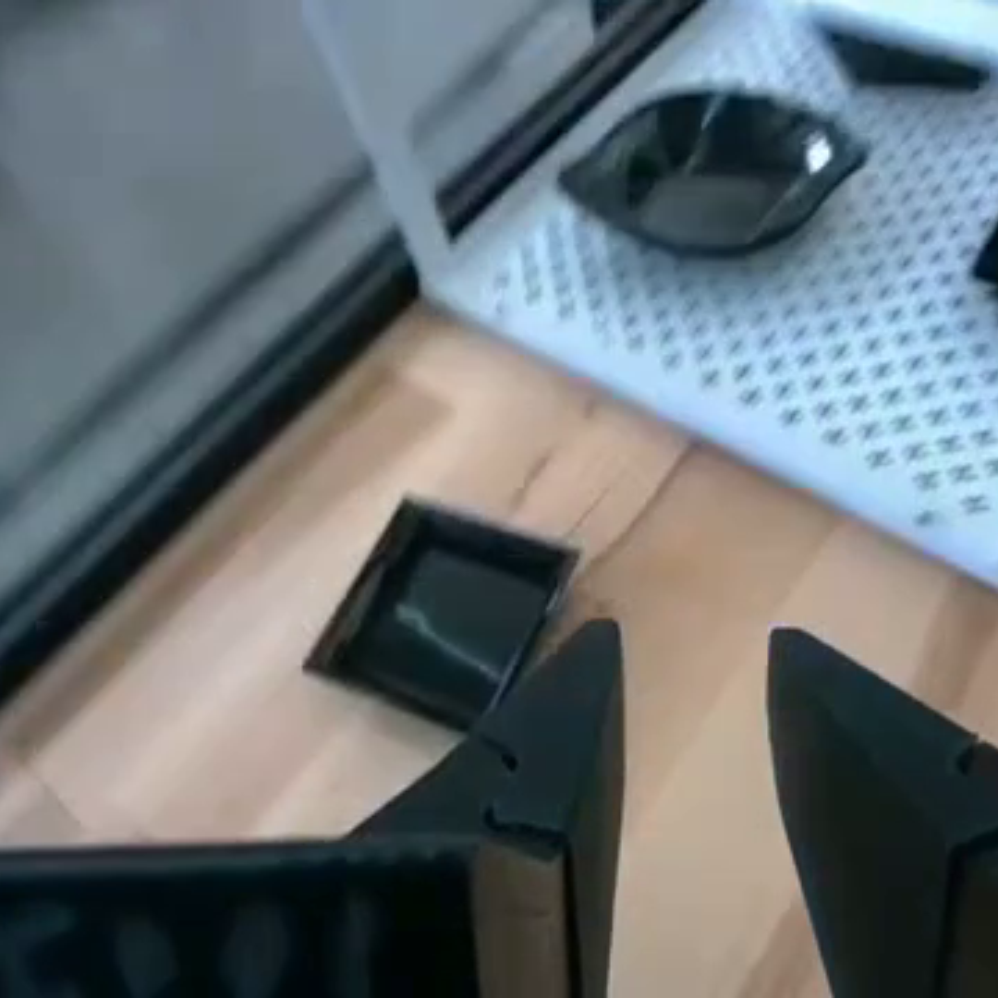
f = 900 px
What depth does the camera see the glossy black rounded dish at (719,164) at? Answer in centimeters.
about 32.7 centimeters
